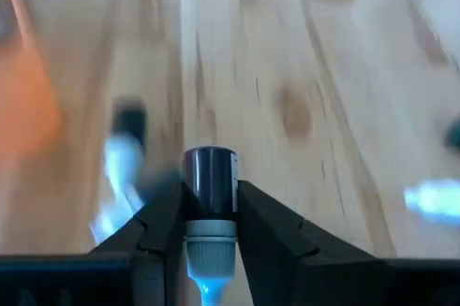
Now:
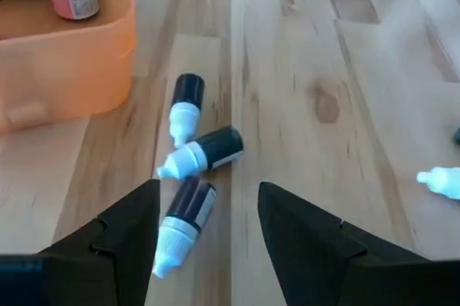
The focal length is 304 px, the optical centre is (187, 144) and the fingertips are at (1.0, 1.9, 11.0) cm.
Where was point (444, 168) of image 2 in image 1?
[435, 183]
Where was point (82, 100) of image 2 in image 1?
[4, 145]
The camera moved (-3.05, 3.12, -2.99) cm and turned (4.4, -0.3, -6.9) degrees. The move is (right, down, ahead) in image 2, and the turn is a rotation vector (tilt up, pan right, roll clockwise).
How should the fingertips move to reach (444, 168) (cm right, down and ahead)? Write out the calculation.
Same point in image 1: (435, 183)
Lens distortion: small
With the camera's turn undone = (435, 183) rotated by (-4.4, 0.3, 6.9) degrees = (434, 238)
Disparity in y = 238 - 168 = 70 px
Pixels from centre = 238 - 144 = 94 px
Depth = (focal length · move down - pixels from centre · move ahead) / disparity = (304 · 3.12 - 94 · (-2.99)) / 70 = (948.48 - (-281.06)) / 70 = 1229.54 / 70 = 17.6 cm
Right of the camera ≈ 15.1 cm
Down from the camera ≈ 1.4 cm
Offset = (right, down, depth) - fingertips = (15.1, 1.4, 17.6) - (1.0, 1.9, 11.0) = (14.1, -0.5, 6.6) cm
Between the fingers? no
